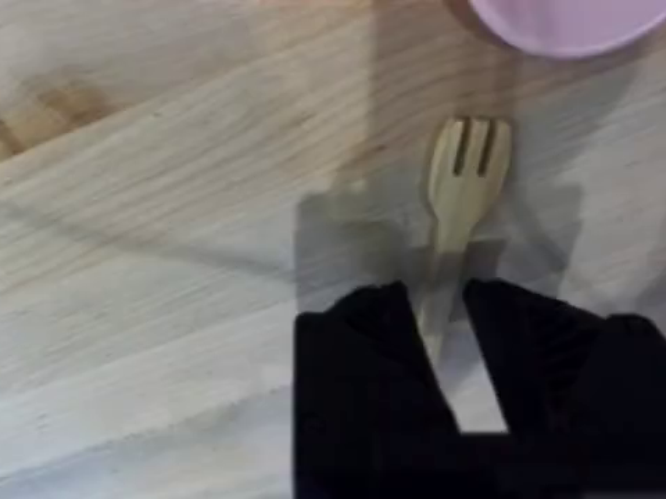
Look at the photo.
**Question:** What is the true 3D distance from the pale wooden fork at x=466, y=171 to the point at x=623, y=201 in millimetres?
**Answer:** approx. 67 millimetres

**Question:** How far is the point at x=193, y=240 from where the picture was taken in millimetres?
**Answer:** approx. 186 millimetres

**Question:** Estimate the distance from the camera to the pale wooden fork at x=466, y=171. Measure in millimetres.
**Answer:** approx. 175 millimetres

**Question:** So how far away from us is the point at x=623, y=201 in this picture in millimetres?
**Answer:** approx. 194 millimetres

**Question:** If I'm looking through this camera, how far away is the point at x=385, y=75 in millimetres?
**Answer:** approx. 160 millimetres

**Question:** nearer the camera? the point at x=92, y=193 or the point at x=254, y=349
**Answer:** the point at x=92, y=193

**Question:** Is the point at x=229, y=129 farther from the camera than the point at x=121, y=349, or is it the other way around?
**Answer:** the point at x=121, y=349

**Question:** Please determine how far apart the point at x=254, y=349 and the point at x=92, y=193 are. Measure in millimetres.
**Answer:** approx. 92 millimetres

